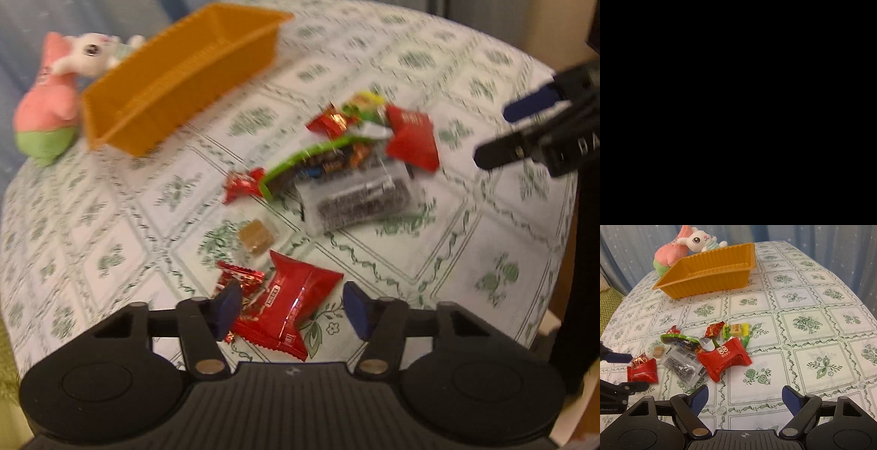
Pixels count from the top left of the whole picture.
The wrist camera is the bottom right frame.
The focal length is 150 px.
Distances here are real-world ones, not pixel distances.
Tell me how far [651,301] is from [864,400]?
579mm

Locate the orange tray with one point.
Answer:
(713, 271)

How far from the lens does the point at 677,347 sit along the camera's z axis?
247 mm

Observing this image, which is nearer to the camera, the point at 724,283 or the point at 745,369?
the point at 745,369

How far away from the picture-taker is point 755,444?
4.7 cm

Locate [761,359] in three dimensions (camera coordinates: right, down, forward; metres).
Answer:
(0.034, 0.032, 0.220)

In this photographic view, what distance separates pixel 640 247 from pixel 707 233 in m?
0.70

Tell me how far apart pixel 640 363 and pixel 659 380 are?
6.1cm

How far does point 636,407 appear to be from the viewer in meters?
0.07

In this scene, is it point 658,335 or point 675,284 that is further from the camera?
point 675,284

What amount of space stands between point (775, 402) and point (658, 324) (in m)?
0.32

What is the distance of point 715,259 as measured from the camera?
45.8cm

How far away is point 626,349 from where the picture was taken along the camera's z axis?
1.010 ft

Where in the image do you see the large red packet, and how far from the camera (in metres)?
[725,357], 0.200 metres

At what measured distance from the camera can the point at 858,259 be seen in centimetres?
56.1

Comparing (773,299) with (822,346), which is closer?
(822,346)

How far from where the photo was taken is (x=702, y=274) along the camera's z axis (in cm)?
30.9

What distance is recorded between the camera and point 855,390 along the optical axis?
0.15 m

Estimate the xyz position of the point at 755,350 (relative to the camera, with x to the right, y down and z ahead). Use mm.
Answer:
(25, 20, 233)
